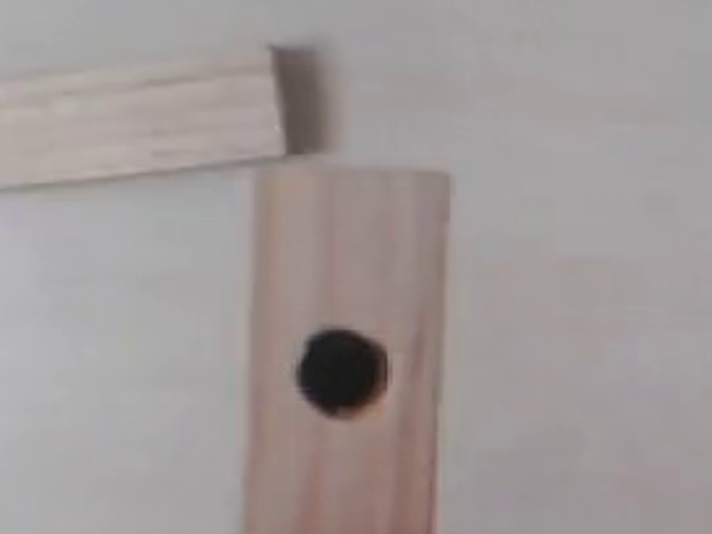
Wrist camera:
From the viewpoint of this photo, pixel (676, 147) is 204mm away.
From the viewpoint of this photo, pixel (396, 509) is 104mm away.
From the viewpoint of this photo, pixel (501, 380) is 211mm away.
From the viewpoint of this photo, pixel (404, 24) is 213mm away.
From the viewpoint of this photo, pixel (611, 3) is 206mm away.
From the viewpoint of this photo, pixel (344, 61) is 215mm away.
